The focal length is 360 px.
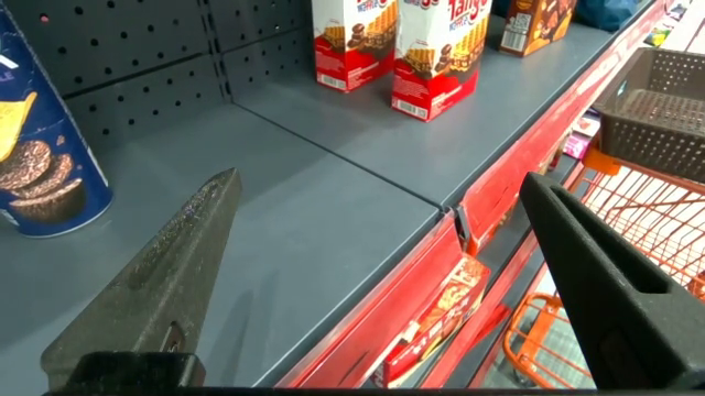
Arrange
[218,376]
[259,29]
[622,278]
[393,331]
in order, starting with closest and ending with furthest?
[622,278] < [218,376] < [393,331] < [259,29]

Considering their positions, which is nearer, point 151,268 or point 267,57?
point 151,268

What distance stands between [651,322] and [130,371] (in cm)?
9.6

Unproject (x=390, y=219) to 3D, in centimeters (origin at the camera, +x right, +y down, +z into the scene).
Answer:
(3.1, 1.4, 29.2)

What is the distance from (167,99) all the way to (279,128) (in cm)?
12.9

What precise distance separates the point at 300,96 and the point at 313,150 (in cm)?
12.4

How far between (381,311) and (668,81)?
2.704 feet

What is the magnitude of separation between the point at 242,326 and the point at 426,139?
25.4cm

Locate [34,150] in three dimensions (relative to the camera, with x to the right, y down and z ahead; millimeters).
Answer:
(-220, -36, 246)

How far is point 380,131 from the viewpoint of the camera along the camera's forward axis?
1.275ft

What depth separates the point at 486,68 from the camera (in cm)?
50.1

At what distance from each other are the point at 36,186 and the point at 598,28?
0.791 meters

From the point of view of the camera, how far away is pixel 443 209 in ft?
0.997

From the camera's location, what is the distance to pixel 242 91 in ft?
1.535

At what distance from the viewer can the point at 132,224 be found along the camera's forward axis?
292mm

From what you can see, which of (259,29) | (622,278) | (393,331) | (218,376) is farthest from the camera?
(259,29)

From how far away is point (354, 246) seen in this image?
27.2 centimetres

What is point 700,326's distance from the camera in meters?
0.068

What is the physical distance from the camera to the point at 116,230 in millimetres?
286

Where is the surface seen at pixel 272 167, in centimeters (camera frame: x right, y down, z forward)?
(-7.6, -3.3, 34.4)

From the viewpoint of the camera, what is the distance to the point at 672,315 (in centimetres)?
7.0

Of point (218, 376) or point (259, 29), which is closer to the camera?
point (218, 376)

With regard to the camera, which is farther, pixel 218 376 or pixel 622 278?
pixel 218 376
